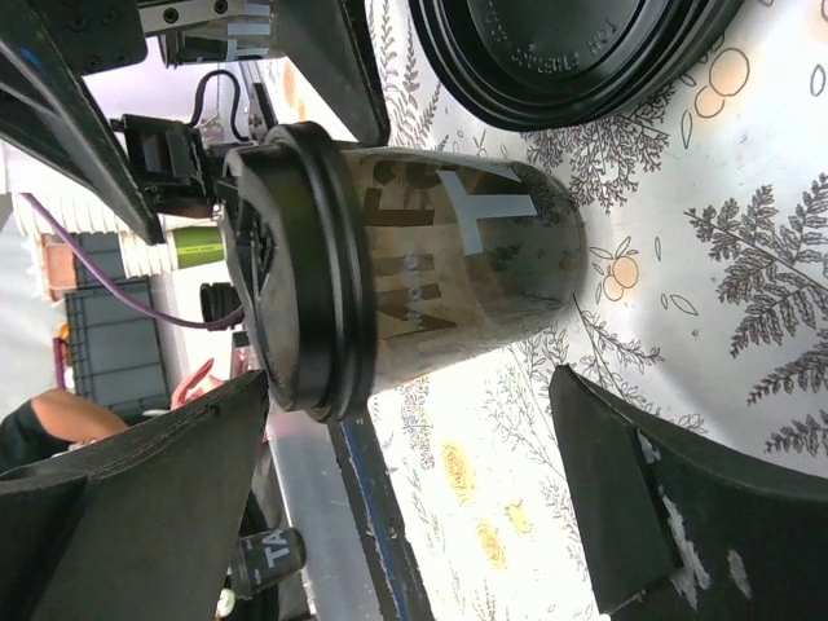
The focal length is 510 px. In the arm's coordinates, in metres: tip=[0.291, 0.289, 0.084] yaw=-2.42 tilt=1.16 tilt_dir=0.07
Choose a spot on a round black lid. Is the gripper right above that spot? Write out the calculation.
Round black lid: at (315, 304)
Where the gripper would land: (409, 381)
Gap right in the image: about 0.007 m, ignoring height (the point only appears left of the landing spot because of the viewpoint)
Gap up in the image: about 0.028 m
Image right, in the arm's axes = (cos(yaw), sin(yaw)) = (cos(-2.42), sin(-2.42)) = (-0.751, -0.661)
Image up, in the arm's axes = (-sin(yaw), cos(yaw)) = (0.661, -0.751)
Move = gap right * image right + gap up * image up = 0.007 * (-0.751, -0.661) + 0.028 * (0.661, -0.751) = (0.013, -0.026) m
New position = tip + move = (0.291, 0.289) + (0.013, -0.026) = (0.304, 0.263) m
Length of the move = sqrt(0.013^2 + (-0.026)^2) = 0.029 m
Lined up (within 0.02 m)? 0.029 >= 0.02, so no
